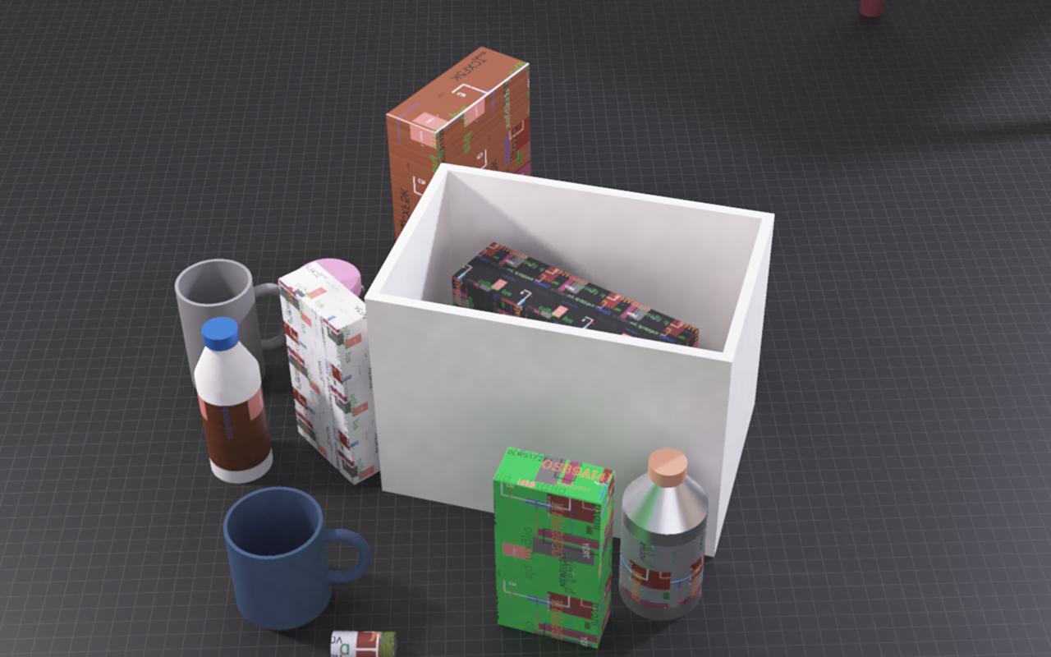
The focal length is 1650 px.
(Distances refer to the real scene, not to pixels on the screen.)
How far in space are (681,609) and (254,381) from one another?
41.3cm

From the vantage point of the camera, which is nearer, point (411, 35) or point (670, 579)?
point (670, 579)

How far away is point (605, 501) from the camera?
48.92 inches

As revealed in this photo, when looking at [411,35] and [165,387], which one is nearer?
[165,387]

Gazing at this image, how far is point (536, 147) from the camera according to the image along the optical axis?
6.215 ft

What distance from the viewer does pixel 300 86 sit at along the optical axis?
6.565 ft

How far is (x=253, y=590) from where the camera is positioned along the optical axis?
1.327m

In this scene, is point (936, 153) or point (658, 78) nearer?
point (936, 153)

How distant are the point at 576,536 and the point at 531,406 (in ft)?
0.465

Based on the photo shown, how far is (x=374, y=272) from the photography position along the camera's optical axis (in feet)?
5.637

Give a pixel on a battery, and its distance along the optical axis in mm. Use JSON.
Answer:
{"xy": [364, 644], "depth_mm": 1309}

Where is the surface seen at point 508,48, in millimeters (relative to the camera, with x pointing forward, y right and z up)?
(2066, -21, 350)

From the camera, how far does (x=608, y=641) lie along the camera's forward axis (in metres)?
1.340

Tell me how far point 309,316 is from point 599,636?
36.1cm

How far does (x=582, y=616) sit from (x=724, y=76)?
0.898 meters

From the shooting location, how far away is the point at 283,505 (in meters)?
1.369

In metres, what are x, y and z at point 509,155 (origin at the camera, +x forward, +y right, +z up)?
(1.644, -0.016, 0.172)

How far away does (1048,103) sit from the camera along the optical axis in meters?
1.954
